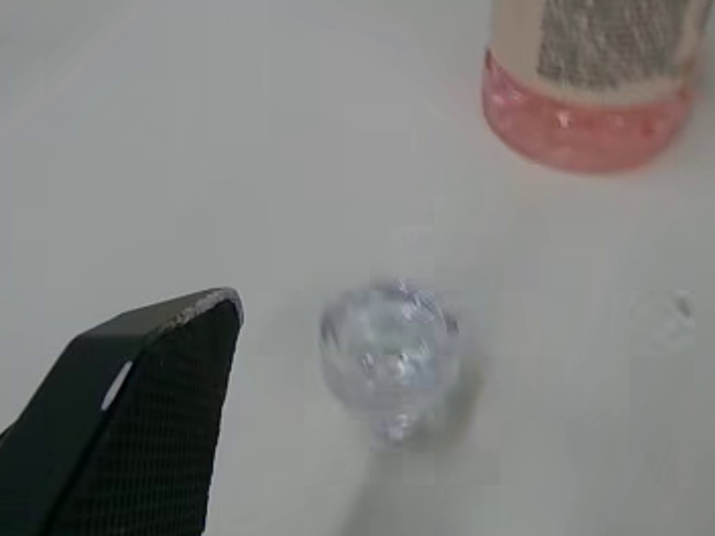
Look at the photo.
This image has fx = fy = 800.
[INFO] point [431, 417] vs point [145, 356] nearer: point [145, 356]
[INFO] point [460, 492] vs point [559, 171] nearer: point [460, 492]
[INFO] point [512, 96] vs point [616, 319] nearer: point [616, 319]
[INFO] camera range to point [545, 23] (centimetres): 19.8
[INFO] point-to-point distance point [145, 356]–point [616, 319] (centimetres): 13.8
